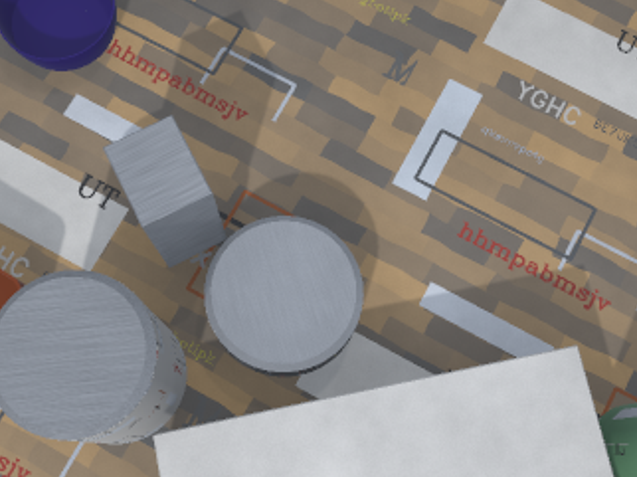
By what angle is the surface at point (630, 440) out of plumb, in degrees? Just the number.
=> 0
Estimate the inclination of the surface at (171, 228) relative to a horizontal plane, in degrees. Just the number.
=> 90
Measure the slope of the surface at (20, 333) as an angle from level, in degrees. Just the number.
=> 0
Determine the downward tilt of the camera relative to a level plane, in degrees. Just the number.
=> 75
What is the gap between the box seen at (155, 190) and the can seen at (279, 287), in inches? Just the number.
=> 0.3
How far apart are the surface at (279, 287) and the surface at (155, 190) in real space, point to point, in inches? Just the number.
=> 3.4
